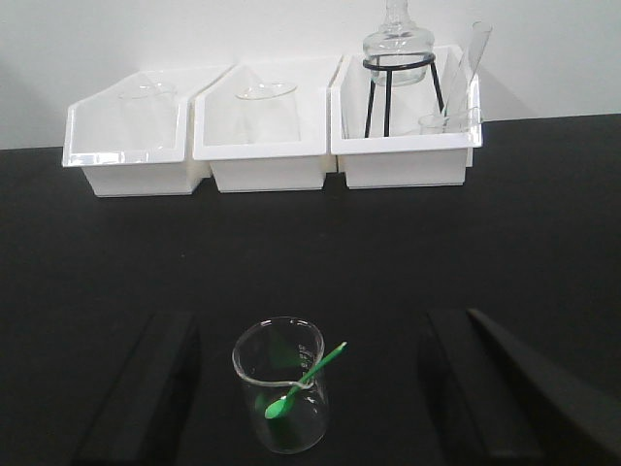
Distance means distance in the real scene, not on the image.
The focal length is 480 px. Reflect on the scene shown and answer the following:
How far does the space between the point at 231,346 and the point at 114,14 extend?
22.38 inches

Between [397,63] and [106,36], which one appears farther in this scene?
[106,36]

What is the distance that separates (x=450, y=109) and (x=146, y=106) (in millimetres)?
413

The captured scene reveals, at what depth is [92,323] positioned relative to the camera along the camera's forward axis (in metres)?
0.389

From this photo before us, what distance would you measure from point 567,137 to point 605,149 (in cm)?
5.2

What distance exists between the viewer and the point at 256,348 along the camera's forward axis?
0.906 ft

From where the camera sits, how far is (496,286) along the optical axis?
37.1 cm

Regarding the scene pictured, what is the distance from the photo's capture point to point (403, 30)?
0.509m

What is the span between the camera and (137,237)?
0.506 m

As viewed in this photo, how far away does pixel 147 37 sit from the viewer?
70.8cm

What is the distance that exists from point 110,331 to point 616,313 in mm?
370

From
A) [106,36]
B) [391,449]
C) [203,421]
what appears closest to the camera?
[391,449]

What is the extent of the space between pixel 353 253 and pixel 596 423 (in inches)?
14.46

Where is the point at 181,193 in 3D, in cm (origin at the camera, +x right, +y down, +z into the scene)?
(-15.6, -2.8, 58.7)

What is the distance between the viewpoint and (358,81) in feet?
2.064

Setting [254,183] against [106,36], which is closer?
[254,183]

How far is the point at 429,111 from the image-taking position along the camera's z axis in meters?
0.576

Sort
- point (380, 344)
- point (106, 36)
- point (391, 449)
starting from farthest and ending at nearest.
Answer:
point (106, 36), point (380, 344), point (391, 449)

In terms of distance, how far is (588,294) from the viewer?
0.351 meters

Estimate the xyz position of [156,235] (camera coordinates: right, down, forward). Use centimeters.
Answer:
(-16.1, 2.0, 50.6)

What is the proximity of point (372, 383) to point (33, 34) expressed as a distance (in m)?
0.732

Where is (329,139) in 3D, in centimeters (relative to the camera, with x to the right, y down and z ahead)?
(2.1, -8.4, 52.0)

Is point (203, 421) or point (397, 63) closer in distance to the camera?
point (203, 421)
